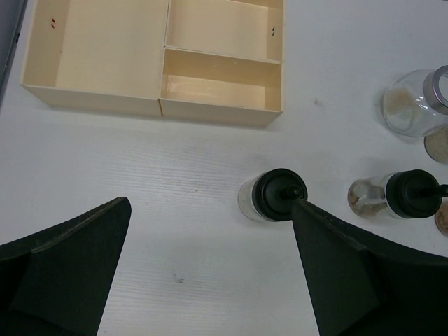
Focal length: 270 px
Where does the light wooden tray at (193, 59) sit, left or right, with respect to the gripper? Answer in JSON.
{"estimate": "left"}
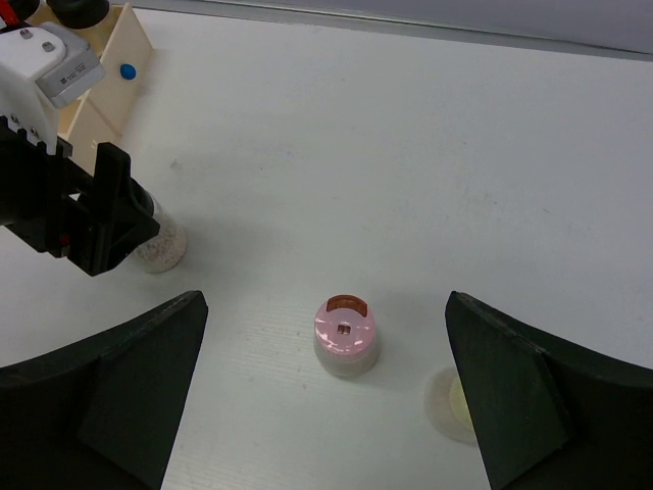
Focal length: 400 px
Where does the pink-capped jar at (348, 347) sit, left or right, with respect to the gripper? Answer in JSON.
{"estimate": "right"}
